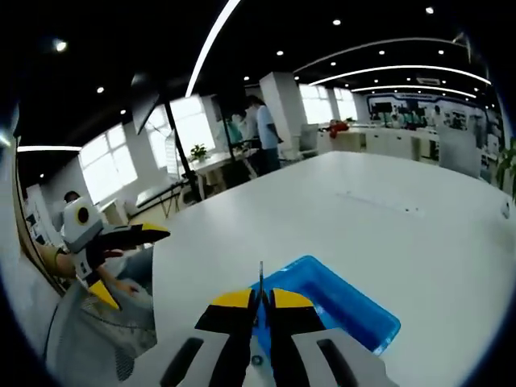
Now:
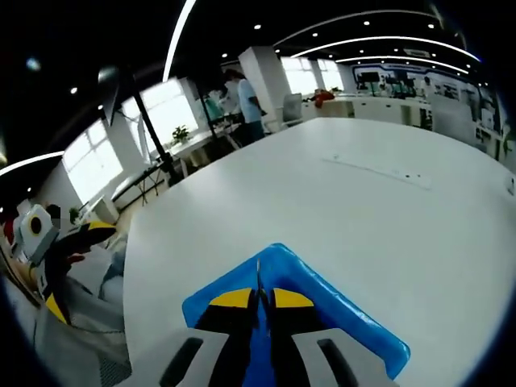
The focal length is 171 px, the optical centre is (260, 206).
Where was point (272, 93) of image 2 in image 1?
[290, 121]
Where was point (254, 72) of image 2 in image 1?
[273, 98]
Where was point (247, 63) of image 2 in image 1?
[267, 88]
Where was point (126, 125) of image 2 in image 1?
[146, 133]
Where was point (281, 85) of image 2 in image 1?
[298, 113]
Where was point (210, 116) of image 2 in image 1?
[231, 139]
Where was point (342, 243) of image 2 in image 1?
[348, 260]
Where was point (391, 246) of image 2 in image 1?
[385, 263]
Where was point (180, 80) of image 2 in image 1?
[202, 97]
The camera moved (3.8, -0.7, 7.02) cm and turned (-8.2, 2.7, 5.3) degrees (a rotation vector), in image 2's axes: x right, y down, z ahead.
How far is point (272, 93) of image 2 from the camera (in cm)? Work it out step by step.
Same point in image 1: (290, 121)
Lens distortion: too large to triangulate
Depth by eye ≈ 304.0 cm
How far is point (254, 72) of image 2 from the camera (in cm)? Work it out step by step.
Same point in image 1: (273, 98)
Lens distortion: too large to triangulate
Depth by eye ≈ 278.8 cm
